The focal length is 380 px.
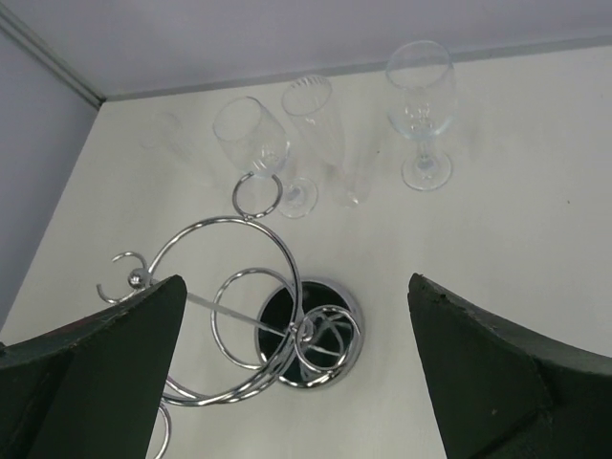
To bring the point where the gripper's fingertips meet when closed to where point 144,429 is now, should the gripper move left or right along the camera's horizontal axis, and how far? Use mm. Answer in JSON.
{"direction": "left", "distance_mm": 44}

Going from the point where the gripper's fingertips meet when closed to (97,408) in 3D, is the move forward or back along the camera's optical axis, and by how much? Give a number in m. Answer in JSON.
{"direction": "back", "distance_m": 0.064}

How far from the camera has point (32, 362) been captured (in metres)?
0.07

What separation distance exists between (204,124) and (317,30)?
273 mm

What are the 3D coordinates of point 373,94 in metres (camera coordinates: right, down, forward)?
(0.112, -0.229, 0.619)

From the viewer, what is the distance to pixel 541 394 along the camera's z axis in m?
0.07

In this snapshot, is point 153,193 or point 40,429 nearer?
point 40,429

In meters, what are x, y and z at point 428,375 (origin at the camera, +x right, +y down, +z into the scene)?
(0.042, 0.049, 0.127)

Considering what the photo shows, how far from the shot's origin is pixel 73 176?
798 millimetres

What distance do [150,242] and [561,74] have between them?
689 mm

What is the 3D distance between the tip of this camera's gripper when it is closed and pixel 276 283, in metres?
0.40

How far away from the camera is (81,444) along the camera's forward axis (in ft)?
0.26

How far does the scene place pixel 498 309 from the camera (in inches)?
17.16

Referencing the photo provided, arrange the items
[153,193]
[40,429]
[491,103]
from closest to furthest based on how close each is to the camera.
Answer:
[40,429]
[491,103]
[153,193]

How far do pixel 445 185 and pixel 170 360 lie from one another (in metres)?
0.47

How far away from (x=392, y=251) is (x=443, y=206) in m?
0.09

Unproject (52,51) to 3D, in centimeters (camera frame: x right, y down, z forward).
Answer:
(-53.4, -38.2, 77.9)

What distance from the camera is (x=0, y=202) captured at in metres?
0.73

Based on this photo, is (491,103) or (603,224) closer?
(603,224)

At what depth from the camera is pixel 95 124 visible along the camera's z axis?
2.778 feet

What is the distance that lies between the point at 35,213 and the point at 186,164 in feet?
1.24

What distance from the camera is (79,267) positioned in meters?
0.68

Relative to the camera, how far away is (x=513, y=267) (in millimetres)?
448

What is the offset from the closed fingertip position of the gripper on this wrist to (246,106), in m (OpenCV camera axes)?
(-0.066, -0.168, 0.289)

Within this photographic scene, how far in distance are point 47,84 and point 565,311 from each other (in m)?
1.02

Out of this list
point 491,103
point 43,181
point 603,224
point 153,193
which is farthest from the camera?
point 43,181

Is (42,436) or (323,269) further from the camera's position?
(323,269)
